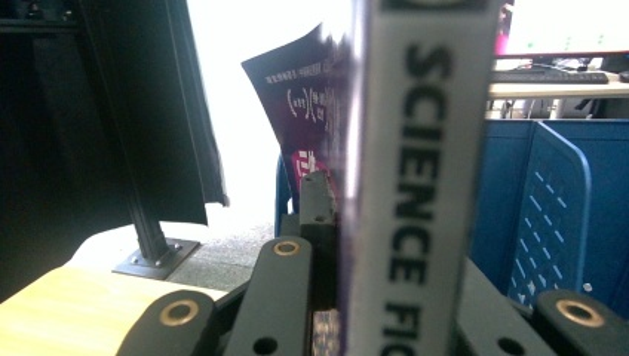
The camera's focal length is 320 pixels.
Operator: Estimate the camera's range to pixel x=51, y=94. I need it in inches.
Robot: It's about 46.9 inches away.
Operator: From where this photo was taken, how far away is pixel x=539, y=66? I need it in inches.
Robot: Estimated at 57.7 inches.
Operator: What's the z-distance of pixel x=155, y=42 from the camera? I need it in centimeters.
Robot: Roughly 121.0 centimeters from the viewpoint.
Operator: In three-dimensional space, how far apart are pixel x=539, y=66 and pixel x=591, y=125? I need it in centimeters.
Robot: About 157.7 centimeters apart.
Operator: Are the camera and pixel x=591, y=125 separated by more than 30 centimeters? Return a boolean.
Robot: false
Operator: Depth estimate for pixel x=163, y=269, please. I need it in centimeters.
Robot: I'd estimate 147.3 centimeters.
